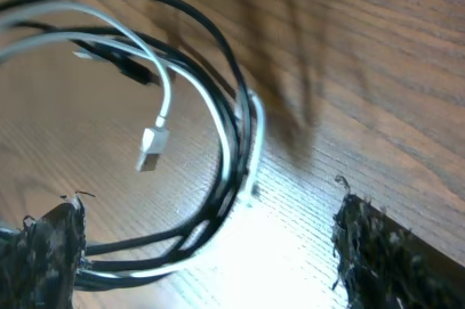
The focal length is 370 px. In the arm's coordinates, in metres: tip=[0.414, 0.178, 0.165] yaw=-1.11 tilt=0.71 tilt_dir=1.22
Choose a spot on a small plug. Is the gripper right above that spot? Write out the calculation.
Small plug: at (154, 137)
Going straight down, the gripper lands at: (334, 172)
Gap right in the image ~ -0.144 m
Gap up in the image ~ 0.021 m
Image right, in the arm's axes = (cos(yaw), sin(yaw)) = (cos(-1.11), sin(-1.11)) = (0.445, -0.896)
Image up, in the arm's axes = (-sin(yaw), cos(yaw)) = (0.896, 0.445)
Move = gap right * image right + gap up * image up = -0.144 * (0.445, -0.896) + 0.021 * (0.896, 0.445) = (-0.045, 0.138) m
Target = tip + move = (0.414, 0.178) + (-0.045, 0.138) = (0.369, 0.316) m
Distance to move = sqrt((-0.045)**2 + 0.138**2) = 0.145 m
Lined up (within 0.02 m)? 0.145 >= 0.02, so no
